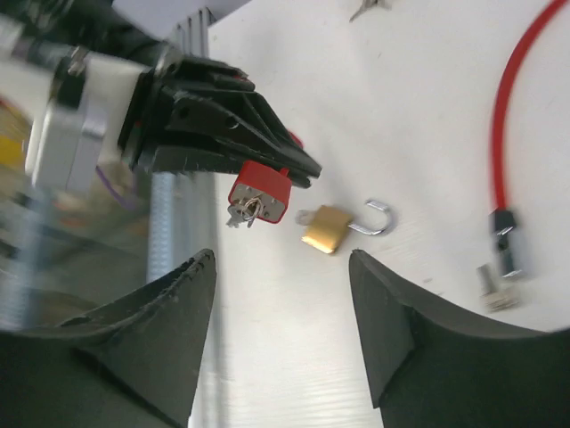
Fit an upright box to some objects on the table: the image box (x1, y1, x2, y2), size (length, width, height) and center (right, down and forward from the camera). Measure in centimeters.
brass padlock: [297, 200, 395, 254]; [10.9, 5.5, 1.8]; [6.1, 1.6, 37.9] cm

